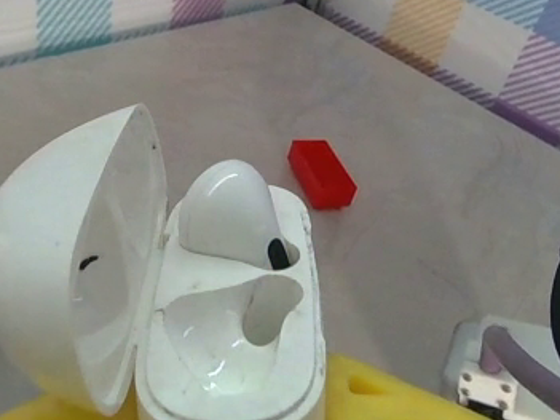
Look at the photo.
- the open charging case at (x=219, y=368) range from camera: 0.066 metres
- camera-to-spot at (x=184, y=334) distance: 0.069 metres
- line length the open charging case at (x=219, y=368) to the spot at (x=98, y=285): 0.015 metres
